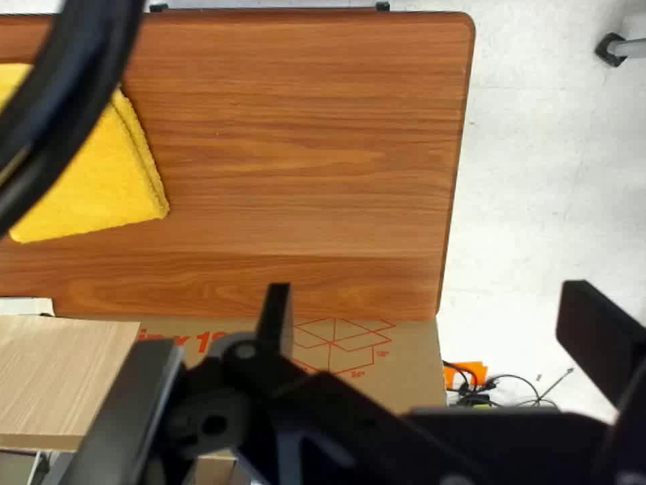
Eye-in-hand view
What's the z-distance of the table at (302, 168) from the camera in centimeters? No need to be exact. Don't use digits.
fifty-one centimetres
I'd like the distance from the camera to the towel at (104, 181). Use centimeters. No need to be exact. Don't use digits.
fifty-two centimetres
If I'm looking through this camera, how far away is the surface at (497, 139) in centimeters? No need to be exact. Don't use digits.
one hundred twenty-four centimetres
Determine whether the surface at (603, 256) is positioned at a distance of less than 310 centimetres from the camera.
yes
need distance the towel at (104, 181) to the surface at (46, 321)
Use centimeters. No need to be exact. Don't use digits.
twenty-four centimetres
